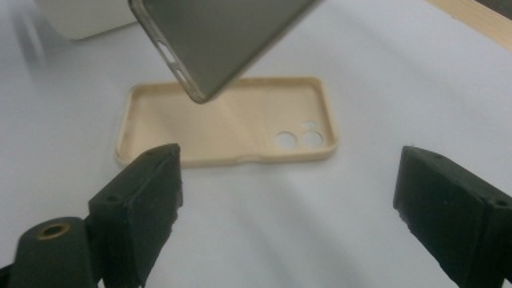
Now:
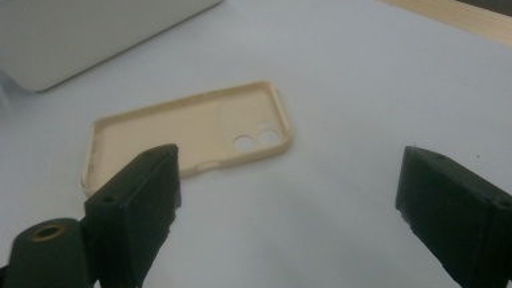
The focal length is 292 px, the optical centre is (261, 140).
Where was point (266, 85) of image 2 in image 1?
[316, 81]
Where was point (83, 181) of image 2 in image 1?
[117, 150]
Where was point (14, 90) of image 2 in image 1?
[48, 34]
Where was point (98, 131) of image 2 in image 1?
[135, 98]
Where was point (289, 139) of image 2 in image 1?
[335, 147]
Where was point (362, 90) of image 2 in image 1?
[414, 107]
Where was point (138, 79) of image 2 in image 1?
hidden
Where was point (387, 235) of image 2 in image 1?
[421, 266]
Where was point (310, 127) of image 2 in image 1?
[356, 137]
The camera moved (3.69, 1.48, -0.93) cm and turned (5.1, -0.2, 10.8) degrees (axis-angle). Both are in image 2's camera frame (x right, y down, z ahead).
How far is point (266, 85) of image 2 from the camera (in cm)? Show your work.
In image 1: (316, 81)
Lens distortion: small
With the camera's turn undone = (316, 81) rotated by (-5.1, 0.2, -10.8) degrees = (307, 98)
Parallax in x = 307 - 266 = 41 px
Pixels from centre = 307 - 261 = 46 px
Depth = (focal length · move right - pixels from centre · move ahead) / parallax = (292 · 3.69 - 46 · (-0.93)) / 41 = (1077.48 - (-42.78)) / 41 = 1120.26 / 41 = 27.3 cm
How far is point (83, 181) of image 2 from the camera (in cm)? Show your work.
In image 1: (117, 150)
Lens distortion: small
With the camera's turn undone = (117, 150) rotated by (-5.1, 0.2, -10.8) degrees = (124, 203)
Parallax in x = 124 - 83 = 41 px
Pixels from centre = 124 - 261 = -137 px
Depth = (focal length · move right - pixels from centre · move ahead) / parallax = (292 · 3.69 - (-137) · (-0.93)) / 41 = (1077.48 - 127.41) / 41 = 950.07 / 41 = 23.2 cm
